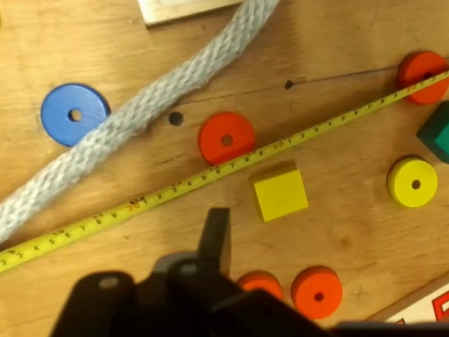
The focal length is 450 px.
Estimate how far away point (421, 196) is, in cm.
32.4
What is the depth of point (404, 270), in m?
0.345
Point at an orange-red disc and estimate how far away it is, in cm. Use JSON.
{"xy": [226, 134], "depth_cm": 28.7}
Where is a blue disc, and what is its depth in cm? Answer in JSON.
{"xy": [75, 107], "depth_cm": 26.2}
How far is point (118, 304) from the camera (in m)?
0.099
